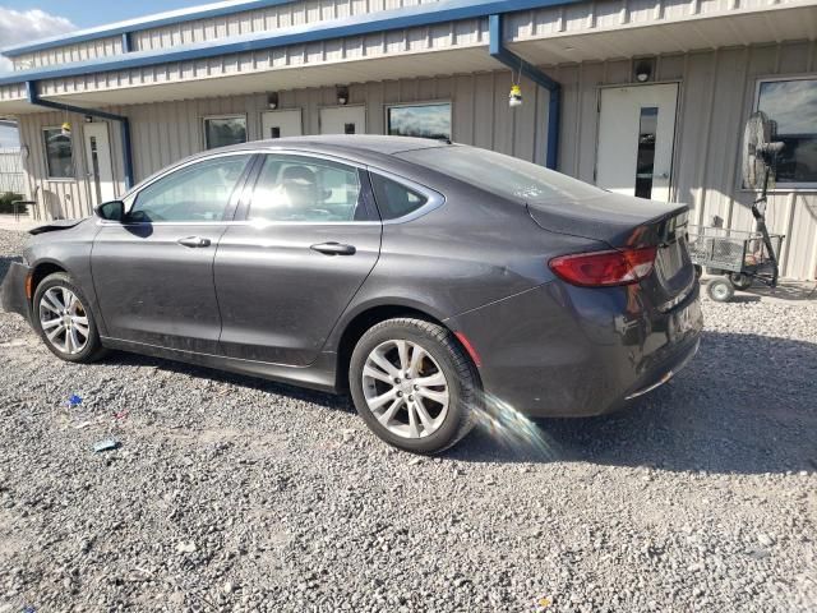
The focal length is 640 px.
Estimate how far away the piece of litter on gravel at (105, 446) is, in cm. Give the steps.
Endpoints: (92, 449), (120, 442)
True size ≈ 14.8 cm
Size in the image = √((120 − 92)² + (449 − 442)²) = 29 px
Distance = focal length × true size ÷ size in the image = 640 × 14.8 ÷ 29 = 326.6 cm
